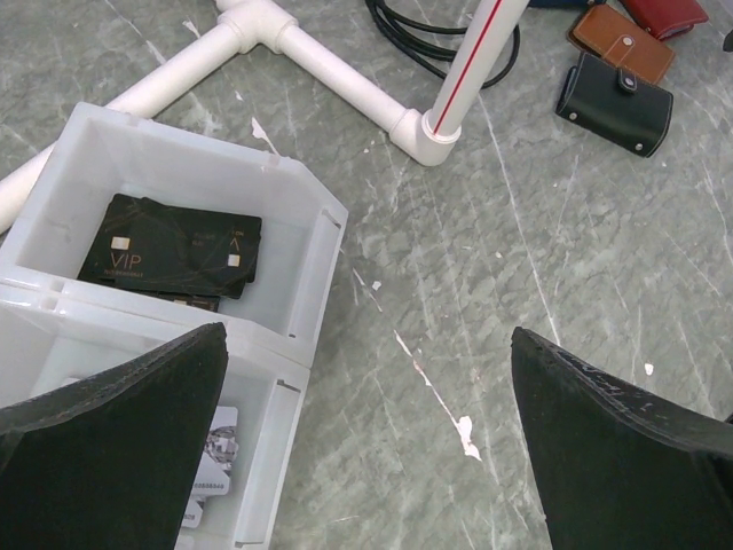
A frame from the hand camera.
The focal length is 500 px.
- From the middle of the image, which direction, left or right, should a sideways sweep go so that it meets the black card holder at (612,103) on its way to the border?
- Right.
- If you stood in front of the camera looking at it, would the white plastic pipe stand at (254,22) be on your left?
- No.
